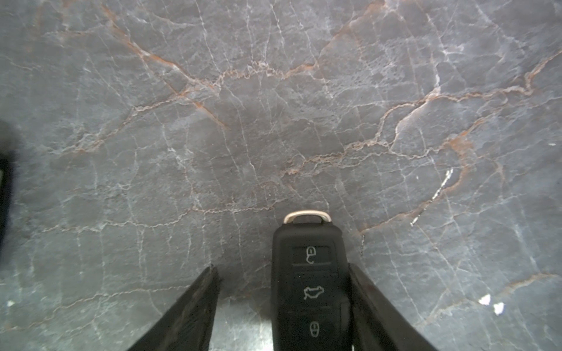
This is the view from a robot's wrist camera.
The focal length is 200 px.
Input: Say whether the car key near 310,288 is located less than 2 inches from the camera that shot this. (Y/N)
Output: N
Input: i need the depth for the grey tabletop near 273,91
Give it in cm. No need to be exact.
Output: 10
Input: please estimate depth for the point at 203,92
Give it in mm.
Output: 99
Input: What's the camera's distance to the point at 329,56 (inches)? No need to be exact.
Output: 4
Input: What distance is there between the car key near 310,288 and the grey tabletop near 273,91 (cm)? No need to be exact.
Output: 8
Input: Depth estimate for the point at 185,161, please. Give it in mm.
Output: 96
